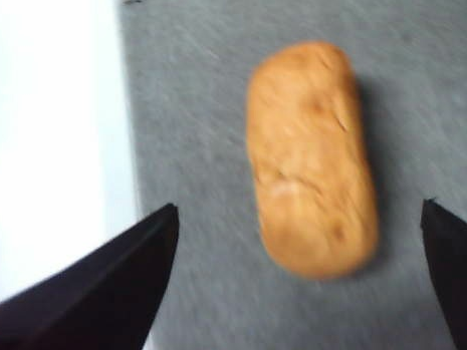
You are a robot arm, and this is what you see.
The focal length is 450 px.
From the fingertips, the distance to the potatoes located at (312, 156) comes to 0.05 m.
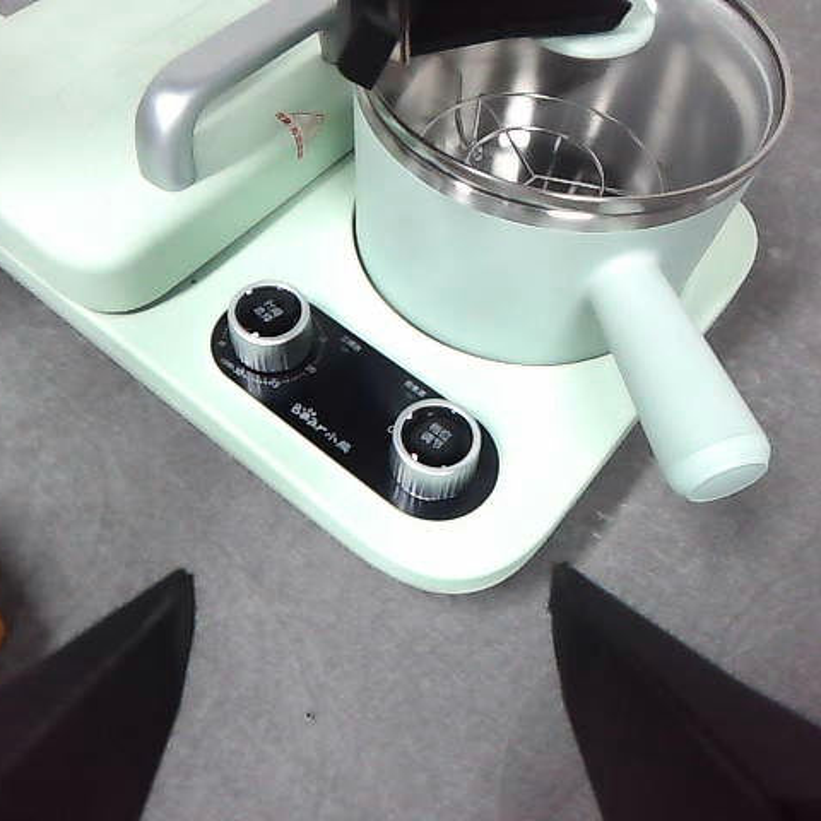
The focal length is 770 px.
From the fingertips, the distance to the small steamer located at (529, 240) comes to 0.17 m.
